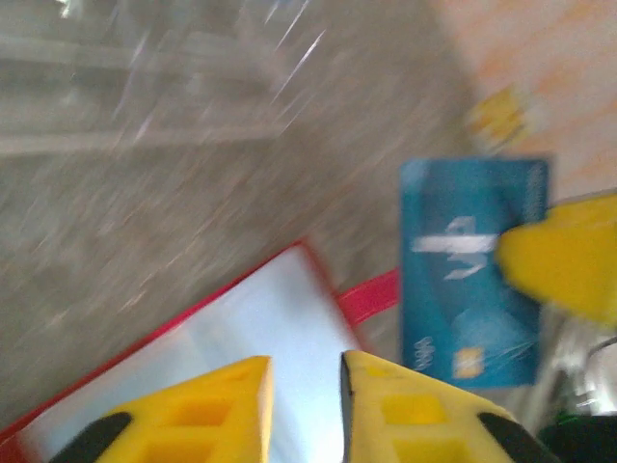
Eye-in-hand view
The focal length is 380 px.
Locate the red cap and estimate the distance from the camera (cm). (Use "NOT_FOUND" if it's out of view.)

NOT_FOUND

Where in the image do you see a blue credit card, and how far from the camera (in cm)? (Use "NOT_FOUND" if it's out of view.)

(454,289), 13.5 cm

